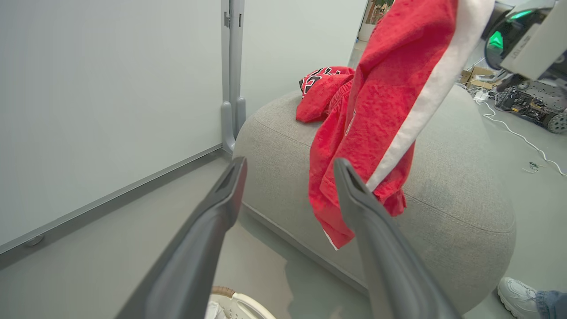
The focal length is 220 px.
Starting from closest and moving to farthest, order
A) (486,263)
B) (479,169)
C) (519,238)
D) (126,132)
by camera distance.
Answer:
1. (486,263)
2. (479,169)
3. (126,132)
4. (519,238)

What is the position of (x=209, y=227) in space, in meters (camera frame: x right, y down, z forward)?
(-0.024, 0.024, 0.069)

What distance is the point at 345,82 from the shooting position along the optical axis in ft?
1.273

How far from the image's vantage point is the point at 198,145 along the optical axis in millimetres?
718

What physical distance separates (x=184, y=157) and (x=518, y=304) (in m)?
1.021

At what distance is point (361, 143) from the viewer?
20.4 cm

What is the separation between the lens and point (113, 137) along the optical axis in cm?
49.1

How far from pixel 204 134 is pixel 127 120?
24.4 centimetres

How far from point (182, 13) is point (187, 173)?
1.606 ft

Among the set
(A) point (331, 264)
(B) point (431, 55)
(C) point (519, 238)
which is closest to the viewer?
(B) point (431, 55)

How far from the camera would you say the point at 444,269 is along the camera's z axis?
0.319m

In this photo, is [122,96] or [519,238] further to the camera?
[519,238]

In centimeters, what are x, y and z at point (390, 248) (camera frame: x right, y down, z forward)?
(3.1, 2.8, 6.2)

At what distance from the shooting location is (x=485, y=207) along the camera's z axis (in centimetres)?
31.8

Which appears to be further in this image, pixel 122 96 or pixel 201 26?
pixel 201 26

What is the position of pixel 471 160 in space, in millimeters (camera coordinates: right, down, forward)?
(347, 17, 390)

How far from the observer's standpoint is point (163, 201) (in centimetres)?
64.4

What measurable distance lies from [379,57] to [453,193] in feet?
0.903

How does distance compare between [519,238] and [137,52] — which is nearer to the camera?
[137,52]

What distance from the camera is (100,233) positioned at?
52.9 centimetres

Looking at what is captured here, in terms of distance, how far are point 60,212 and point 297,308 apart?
58.1cm

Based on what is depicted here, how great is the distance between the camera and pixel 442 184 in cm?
34.0

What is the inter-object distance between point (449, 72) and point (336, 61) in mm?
1226
